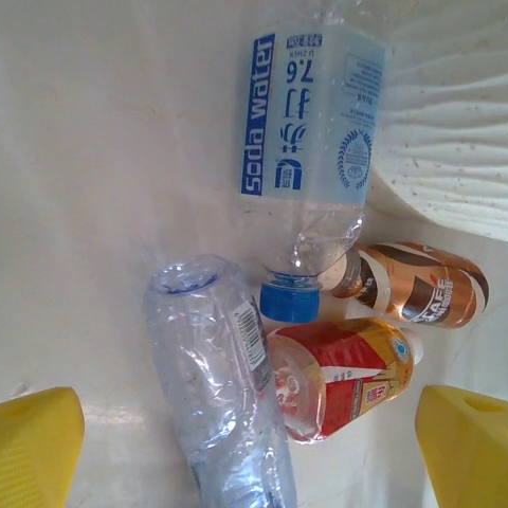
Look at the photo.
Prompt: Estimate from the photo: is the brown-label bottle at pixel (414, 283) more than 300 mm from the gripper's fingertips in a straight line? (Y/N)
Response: N

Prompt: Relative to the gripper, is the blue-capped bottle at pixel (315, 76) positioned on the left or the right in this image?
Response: Right

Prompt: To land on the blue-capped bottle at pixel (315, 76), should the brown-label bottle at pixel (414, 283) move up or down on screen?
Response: Up

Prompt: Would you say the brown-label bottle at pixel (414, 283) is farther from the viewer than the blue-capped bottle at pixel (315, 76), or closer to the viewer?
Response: Farther

